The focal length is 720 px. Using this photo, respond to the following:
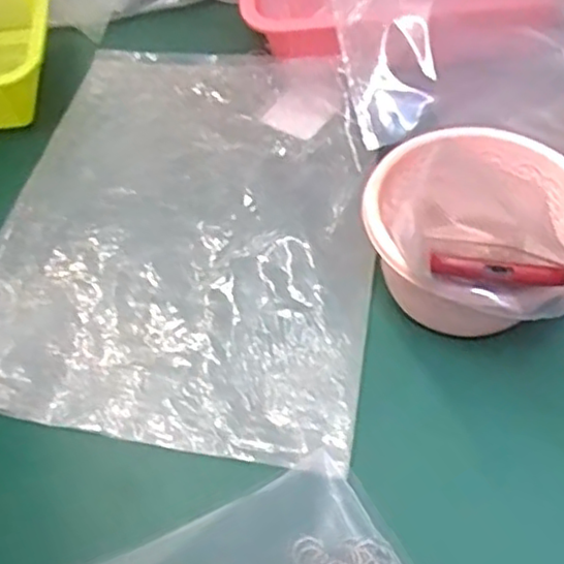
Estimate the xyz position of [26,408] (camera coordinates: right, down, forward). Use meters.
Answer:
(-0.178, 0.088, 0.487)

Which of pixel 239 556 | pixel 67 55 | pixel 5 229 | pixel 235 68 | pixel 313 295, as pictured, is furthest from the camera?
pixel 67 55

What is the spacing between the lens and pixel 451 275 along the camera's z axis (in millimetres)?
418

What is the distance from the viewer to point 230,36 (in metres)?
0.779

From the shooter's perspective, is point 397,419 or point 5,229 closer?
point 397,419

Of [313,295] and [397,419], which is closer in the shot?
[397,419]

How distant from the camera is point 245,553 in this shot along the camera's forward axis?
37.3 centimetres

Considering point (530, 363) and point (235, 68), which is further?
point (235, 68)

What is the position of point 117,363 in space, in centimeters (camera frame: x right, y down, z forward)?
(-12.0, 5.9, 51.6)

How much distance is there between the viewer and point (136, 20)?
0.754 meters

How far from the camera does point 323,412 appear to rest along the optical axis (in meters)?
0.481

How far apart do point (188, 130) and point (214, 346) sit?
0.756 feet

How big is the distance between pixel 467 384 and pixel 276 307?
0.146m

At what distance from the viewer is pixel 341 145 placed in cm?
59.8

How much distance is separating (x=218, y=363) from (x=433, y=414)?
0.154 m

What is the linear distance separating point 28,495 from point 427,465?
26.7cm

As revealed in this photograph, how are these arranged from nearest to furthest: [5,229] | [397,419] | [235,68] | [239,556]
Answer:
[239,556], [397,419], [5,229], [235,68]

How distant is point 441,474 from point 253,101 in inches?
14.60

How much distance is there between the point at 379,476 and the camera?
461 mm

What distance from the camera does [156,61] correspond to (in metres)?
0.708

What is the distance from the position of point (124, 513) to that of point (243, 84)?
39.9 cm

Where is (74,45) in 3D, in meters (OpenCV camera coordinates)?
(-0.219, -0.248, 0.767)

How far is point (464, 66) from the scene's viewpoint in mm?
572
